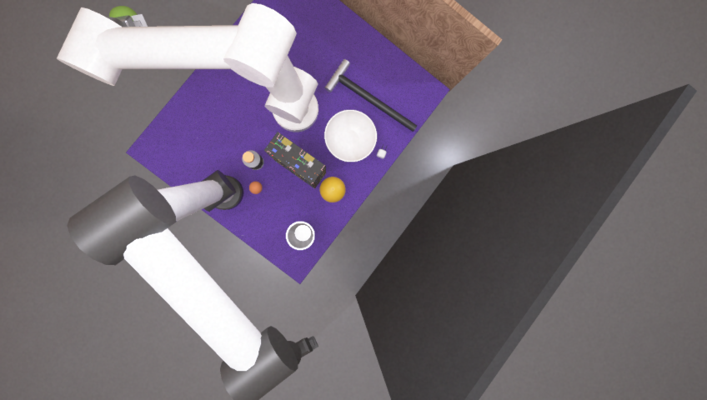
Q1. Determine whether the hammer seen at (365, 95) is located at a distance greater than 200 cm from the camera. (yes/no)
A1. no

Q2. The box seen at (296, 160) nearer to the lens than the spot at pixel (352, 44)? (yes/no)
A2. yes

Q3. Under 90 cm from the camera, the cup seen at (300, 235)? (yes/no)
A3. no

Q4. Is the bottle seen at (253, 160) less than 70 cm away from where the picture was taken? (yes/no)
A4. no

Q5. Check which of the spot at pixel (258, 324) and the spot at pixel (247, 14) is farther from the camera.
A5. spot at pixel (258, 324)

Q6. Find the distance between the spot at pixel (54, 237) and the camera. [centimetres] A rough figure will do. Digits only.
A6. 165

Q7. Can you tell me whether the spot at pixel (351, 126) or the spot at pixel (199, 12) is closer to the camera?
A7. spot at pixel (351, 126)

